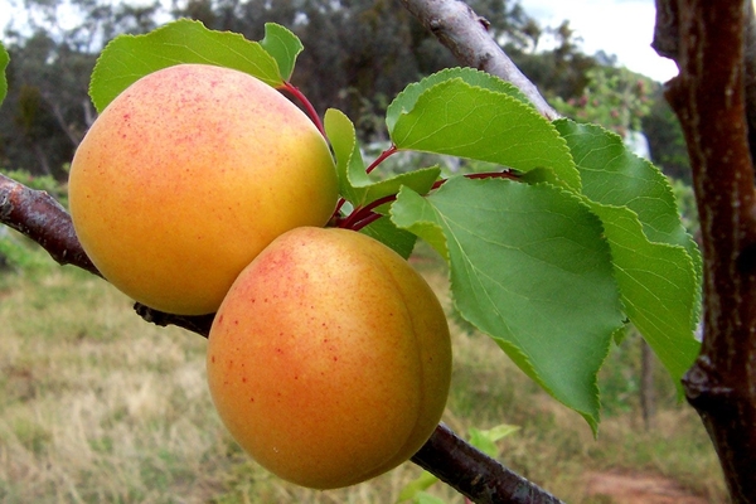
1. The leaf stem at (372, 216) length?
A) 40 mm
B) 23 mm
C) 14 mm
A
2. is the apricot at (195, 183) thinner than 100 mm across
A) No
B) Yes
B
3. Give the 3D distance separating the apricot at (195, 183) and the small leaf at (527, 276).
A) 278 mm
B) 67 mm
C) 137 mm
B
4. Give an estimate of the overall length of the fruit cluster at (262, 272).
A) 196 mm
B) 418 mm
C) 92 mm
C
